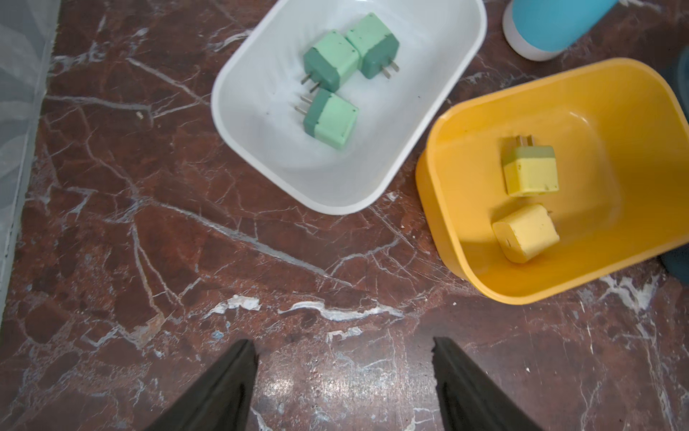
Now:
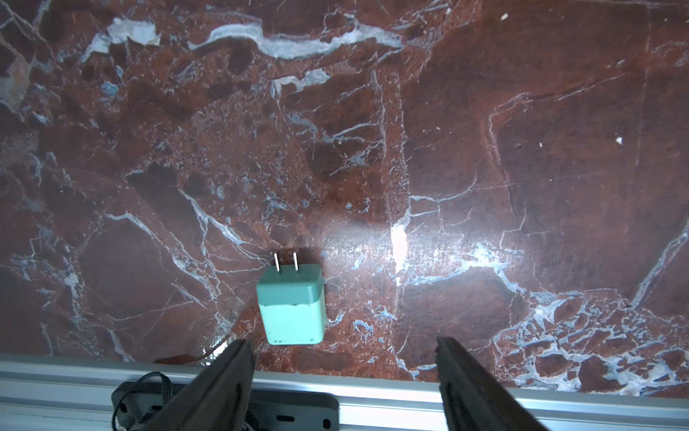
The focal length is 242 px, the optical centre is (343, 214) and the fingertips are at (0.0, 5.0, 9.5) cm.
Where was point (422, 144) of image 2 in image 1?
[419, 373]
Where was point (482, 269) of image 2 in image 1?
out of view
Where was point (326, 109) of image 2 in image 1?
[360, 350]
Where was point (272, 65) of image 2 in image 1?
[328, 324]
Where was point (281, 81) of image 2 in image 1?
[333, 333]
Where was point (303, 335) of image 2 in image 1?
out of view
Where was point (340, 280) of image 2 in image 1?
out of view
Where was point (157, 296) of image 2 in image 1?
out of view
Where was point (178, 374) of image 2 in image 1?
out of view
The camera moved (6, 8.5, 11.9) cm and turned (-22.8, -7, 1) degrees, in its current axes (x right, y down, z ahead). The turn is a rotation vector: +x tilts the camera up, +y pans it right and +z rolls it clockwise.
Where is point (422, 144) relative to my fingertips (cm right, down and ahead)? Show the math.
Match in image 1: (419, 373)
Lens distortion: small, but non-square pixels can throw off triangulation
Depth by eye ≈ 15.1 cm
Right of the camera ≈ 4.9 cm
Down from the camera ≈ -4.1 cm
Offset = (right, down, depth) - fingertips = (4.9, -4.1, 15.1) - (0.0, 5.0, 9.5) = (4.9, -9.1, 5.6) cm
If I closed now, would that point be between the fingertips? no
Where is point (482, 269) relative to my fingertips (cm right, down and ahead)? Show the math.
Match in image 1: out of view, so can't triangulate
Depth by eye ≈ 17.0 cm
Right of the camera ≈ 9.8 cm
Down from the camera ≈ 3.6 cm
Offset = (right, down, depth) - fingertips = (9.8, 3.6, 17.0) - (0.0, 5.0, 9.5) = (9.8, -1.4, 7.5) cm
If I closed now, would that point be between the fingertips? no
